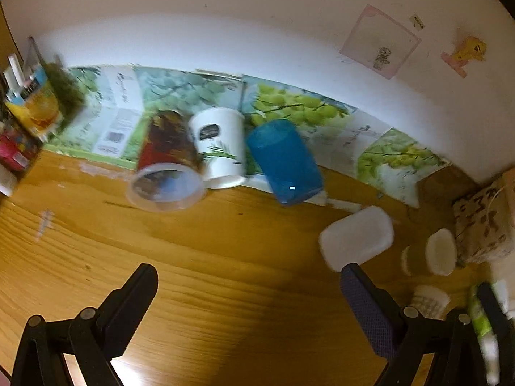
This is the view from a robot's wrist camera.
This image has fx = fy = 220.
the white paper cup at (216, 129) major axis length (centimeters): 10
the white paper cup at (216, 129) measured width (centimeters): 6
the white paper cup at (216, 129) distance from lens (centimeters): 25
